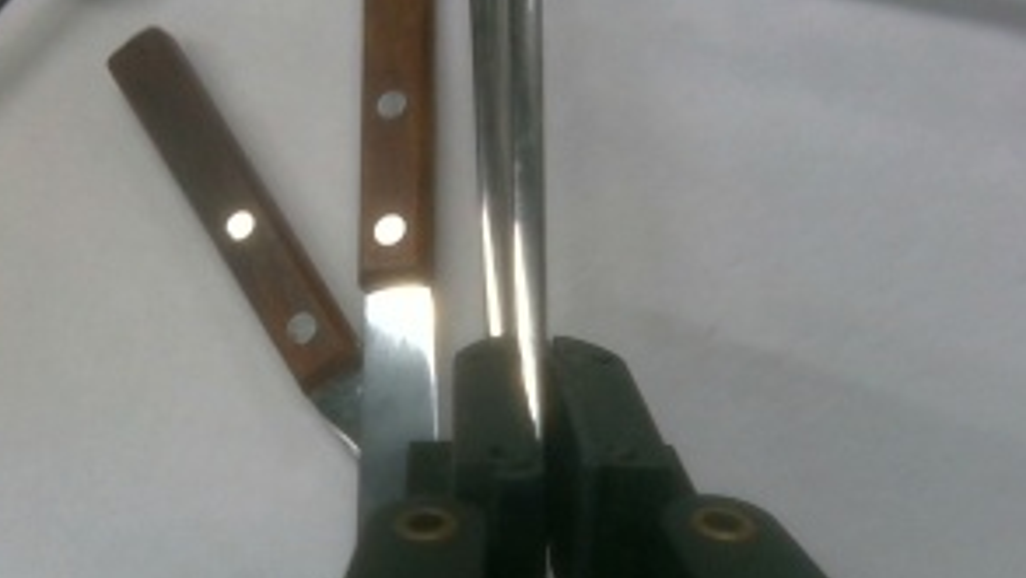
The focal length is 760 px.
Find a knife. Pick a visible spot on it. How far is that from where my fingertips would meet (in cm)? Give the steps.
Where the fingertips would meet: pixel (525, 391), depth ≈ 11.2 cm
Knife: pixel (257, 243), depth ≈ 14.7 cm
Ahead = object depth − fingertip depth = 14.7 − 11.2 = 3.5 cm
Right of the fingertips ≈ -4.9 cm
Down from the fingertips ≈ -2.6 cm
Straight-line distance = √(ahead² + right² + down²) = √(3.5² + (-4.9)² + (-2.6)²) = 6.6 cm
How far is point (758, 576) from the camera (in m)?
0.061
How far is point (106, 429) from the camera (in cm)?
15.2
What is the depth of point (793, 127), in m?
0.141
